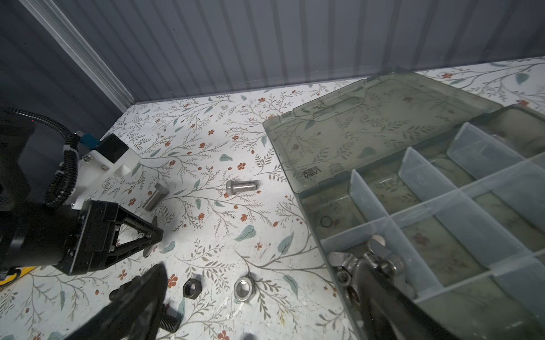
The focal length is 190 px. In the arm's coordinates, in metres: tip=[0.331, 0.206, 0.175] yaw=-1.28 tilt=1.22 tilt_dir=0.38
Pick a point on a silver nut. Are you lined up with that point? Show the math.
Silver nut: pixel (245, 289)
Spot straight below the gripper: (298, 315)
Offset right in the picture ~ -0.062 m
Offset up in the picture ~ 0.026 m
Picture right, in the arm's axes = (cos(yaw), sin(yaw)) = (cos(-1.28), sin(-1.28)) = (0.287, -0.958)
Picture up, in the arm's axes = (-sin(yaw), cos(yaw)) = (0.958, 0.287)
Move = offset right * picture right + offset up * picture up = -0.062 * (0.287, -0.958) + 0.026 * (0.958, 0.287) = (0.007, 0.067) m
Goal = tip + move = (0.331, 0.206) + (0.007, 0.067) = (0.338, 0.273) m
Distance to move = sqrt(0.007**2 + 0.067**2) = 0.067 m
Lined up (within 0.02 m)? 0.067 >= 0.02, so no
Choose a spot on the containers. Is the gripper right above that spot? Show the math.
Containers: pixel (424, 173)
Spot straight below the gripper: (298, 315)
Offset right in the picture ~ 0.169 m
Offset up in the picture ~ 0.113 m
Picture right, in the arm's axes = (cos(yaw), sin(yaw)) = (cos(-1.28), sin(-1.28)) = (0.287, -0.958)
Picture up, in the arm's axes = (-sin(yaw), cos(yaw)) = (0.958, 0.287)
Move = offset right * picture right + offset up * picture up = 0.169 * (0.287, -0.958) + 0.113 * (0.958, 0.287) = (0.157, -0.129) m
Goal = tip + move = (0.331, 0.206) + (0.157, -0.129) = (0.488, 0.077) m
Distance to move = sqrt(0.157**2 + (-0.129)**2) = 0.203 m
Lined up (within 0.02 m)? 0.203 >= 0.02, so no
